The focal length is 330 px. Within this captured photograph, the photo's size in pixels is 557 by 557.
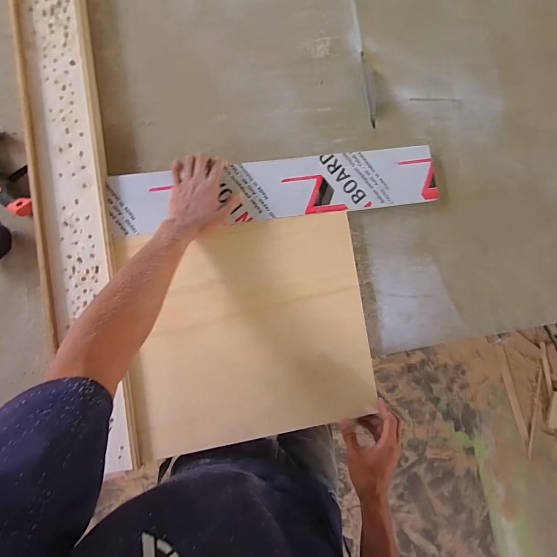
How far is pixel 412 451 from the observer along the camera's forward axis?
136.9cm

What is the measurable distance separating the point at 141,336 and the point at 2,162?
0.422 m

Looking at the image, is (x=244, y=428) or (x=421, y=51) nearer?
(x=244, y=428)

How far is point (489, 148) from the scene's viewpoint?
0.693 meters

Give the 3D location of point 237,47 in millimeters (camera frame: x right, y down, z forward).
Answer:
(-77, -435, 614)

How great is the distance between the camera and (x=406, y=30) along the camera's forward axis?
652 millimetres

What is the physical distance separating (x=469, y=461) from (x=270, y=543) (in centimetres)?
143.8

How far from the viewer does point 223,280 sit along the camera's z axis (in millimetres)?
559

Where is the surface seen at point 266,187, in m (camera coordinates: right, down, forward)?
(-0.022, -0.166, 0.592)

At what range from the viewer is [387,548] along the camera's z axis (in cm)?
45.3

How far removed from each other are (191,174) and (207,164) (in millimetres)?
33

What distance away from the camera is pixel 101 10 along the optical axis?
0.584m

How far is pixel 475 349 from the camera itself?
1.418m

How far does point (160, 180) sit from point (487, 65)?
684 millimetres

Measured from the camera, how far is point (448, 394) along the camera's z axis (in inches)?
55.05

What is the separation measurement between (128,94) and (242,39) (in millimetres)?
237

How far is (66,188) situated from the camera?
550 millimetres

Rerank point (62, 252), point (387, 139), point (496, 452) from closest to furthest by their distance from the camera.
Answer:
point (62, 252), point (387, 139), point (496, 452)

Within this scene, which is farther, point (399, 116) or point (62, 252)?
point (399, 116)

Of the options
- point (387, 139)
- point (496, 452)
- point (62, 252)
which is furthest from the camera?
point (496, 452)

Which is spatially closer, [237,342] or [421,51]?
[237,342]

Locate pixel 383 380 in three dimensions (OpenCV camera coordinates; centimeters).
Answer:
(44.4, 43.5, 138.4)

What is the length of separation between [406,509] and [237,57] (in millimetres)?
1646
